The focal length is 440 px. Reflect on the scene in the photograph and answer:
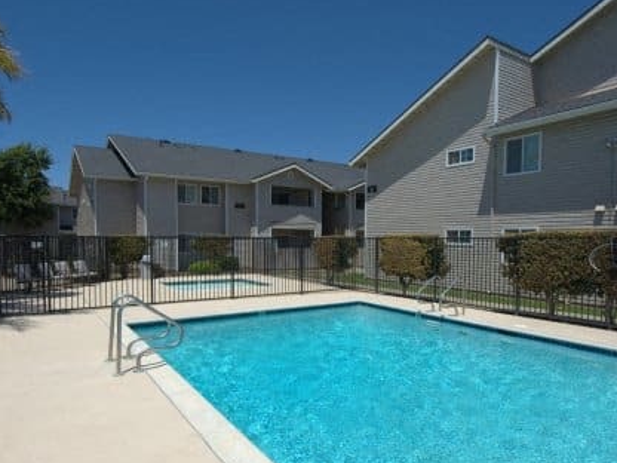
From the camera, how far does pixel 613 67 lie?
14.5 m

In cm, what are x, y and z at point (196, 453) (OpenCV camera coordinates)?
(-98, 194, 372)

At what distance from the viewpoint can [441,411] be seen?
19.1 ft

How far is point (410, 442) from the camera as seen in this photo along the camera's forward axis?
489 centimetres

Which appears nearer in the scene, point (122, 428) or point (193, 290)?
point (122, 428)

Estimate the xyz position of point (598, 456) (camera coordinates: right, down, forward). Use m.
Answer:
(3.12, 2.42, 4.58)

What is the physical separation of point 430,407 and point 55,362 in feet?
18.3

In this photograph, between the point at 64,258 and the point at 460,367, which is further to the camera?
the point at 64,258

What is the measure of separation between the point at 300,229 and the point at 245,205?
3653 millimetres

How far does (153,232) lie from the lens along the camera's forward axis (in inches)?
903

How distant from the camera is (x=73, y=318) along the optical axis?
1044 cm

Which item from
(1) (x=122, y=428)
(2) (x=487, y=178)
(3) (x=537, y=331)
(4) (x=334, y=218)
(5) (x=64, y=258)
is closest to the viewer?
(1) (x=122, y=428)

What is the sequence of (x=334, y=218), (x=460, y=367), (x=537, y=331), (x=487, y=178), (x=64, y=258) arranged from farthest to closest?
1. (x=334, y=218)
2. (x=64, y=258)
3. (x=487, y=178)
4. (x=537, y=331)
5. (x=460, y=367)

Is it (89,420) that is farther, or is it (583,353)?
(583,353)

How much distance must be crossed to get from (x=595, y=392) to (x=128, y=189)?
22.9 m

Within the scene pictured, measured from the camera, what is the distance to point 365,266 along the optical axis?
19.3 meters

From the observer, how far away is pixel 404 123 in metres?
19.3

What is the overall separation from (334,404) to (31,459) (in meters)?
3.70

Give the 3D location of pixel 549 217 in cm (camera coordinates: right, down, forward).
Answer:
(761, -42, 1387)

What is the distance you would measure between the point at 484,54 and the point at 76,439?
56.0 ft

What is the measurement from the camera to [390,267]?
1558 centimetres

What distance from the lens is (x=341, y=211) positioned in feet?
97.3

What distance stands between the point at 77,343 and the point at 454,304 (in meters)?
9.61
